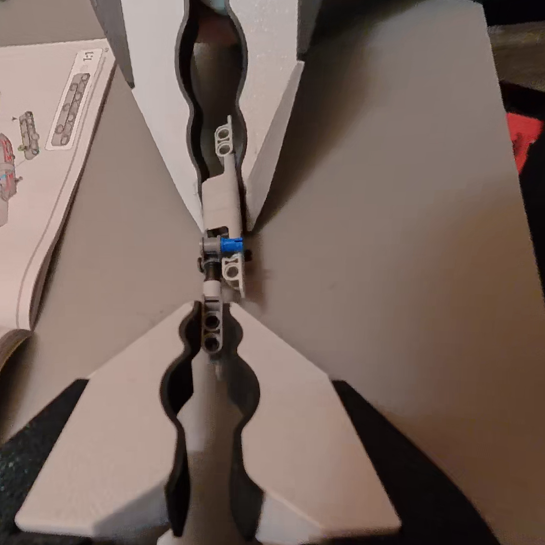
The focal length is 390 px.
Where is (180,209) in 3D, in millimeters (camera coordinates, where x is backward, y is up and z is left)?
(-198, 29, 48)

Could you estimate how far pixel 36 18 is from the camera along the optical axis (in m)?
0.279

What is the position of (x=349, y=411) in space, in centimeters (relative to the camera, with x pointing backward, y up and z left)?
(-8.7, -3.2, -1.7)

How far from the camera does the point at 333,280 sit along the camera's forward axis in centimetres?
17.7

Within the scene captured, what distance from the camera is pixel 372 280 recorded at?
176 millimetres

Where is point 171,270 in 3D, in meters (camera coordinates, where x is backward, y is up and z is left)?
(-0.180, 0.000, 0.049)

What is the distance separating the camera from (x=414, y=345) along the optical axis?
0.162m

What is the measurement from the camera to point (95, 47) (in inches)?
10.22

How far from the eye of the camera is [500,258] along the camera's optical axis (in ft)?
0.594

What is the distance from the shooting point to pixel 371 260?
0.181m

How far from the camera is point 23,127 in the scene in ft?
0.748

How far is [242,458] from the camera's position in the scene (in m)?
0.070
